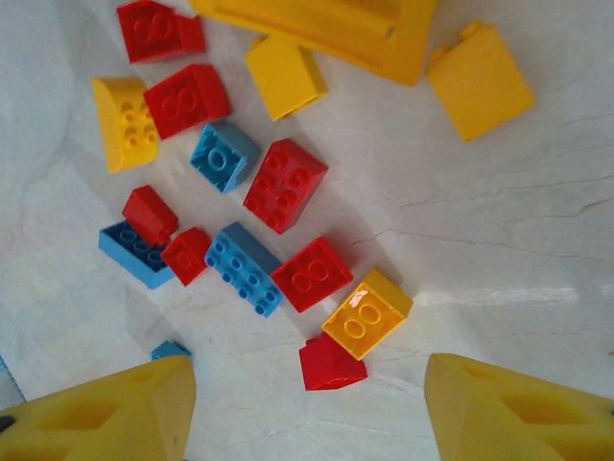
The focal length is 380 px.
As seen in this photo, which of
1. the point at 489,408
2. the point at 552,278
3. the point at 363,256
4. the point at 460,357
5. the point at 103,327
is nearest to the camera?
the point at 489,408

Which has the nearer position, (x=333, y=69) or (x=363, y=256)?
(x=333, y=69)

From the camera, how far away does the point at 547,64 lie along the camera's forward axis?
15.8 cm

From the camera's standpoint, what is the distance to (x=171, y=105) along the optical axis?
23.6cm

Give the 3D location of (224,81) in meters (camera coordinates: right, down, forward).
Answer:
(-0.048, -0.094, 0.234)

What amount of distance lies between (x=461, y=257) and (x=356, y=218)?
0.206 ft

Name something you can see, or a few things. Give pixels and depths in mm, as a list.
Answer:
- yellow bin [326, 24]: 154 mm
- worktop [499, 250]: 194 mm
- yellow brick [480, 82]: 158 mm
- loose legos [285, 183]: 219 mm

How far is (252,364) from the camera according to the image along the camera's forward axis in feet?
1.05

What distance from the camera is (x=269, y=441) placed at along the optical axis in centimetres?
35.0

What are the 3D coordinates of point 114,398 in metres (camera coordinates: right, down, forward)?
(-0.035, 0.031, 0.070)

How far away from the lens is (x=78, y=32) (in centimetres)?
27.8

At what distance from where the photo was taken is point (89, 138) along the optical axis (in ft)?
1.03

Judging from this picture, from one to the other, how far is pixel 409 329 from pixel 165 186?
0.21 metres

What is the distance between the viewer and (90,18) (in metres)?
0.27

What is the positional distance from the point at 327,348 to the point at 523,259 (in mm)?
130

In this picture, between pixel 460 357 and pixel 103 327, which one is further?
pixel 103 327

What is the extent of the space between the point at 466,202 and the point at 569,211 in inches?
1.75

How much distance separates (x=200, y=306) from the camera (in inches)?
12.80
